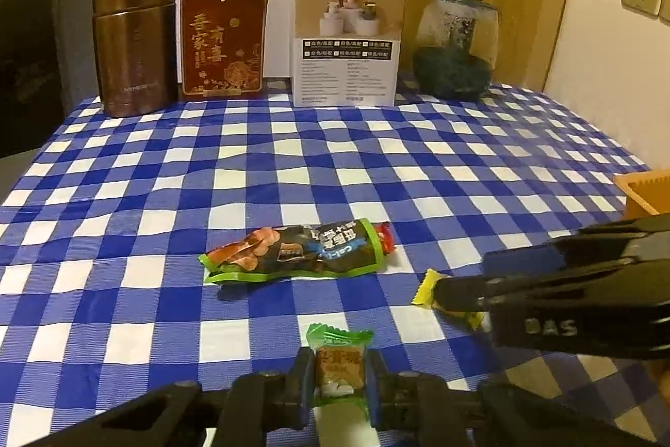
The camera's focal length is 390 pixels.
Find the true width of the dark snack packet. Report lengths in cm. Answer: ~3.1 centimetres
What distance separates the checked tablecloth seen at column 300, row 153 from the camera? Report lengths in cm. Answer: ~35.2 centimetres
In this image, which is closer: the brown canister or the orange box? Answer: The orange box
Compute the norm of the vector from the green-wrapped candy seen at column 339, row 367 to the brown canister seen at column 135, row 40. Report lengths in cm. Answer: ~44.0 centimetres
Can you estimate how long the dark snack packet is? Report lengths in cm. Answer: ~11.8 centimetres
